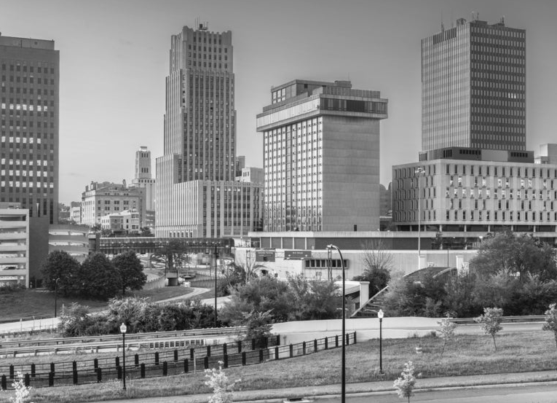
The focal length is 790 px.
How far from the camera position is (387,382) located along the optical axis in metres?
38.4

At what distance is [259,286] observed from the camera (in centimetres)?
6939

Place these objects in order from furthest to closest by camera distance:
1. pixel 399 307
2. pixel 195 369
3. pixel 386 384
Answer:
1. pixel 399 307
2. pixel 195 369
3. pixel 386 384

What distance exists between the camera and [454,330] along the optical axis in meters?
55.4

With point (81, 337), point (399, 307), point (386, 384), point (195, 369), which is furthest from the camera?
point (399, 307)

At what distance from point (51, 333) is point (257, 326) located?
23.9 metres

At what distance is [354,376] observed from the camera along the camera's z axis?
39771 mm

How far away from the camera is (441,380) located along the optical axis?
125ft

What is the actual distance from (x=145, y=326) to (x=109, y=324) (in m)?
2.94

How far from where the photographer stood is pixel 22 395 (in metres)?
29.6

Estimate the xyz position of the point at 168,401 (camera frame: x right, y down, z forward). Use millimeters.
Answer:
(-4833, 8829, 35149)

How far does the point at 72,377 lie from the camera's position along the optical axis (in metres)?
42.1

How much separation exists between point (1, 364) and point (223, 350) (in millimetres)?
13422

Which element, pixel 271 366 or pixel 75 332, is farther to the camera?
pixel 75 332

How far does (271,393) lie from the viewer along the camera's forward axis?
36.7 meters

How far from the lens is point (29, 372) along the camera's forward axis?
46.0 meters

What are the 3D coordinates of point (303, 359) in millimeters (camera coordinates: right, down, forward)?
(1511, 9320, 46586)

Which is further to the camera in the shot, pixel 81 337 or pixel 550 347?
pixel 81 337

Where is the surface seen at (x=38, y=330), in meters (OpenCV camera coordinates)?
(-21.66, 11.64, 72.47)

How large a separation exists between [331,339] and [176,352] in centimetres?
1178

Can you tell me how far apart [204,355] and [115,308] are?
63.1ft

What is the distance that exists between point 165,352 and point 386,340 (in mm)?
14585
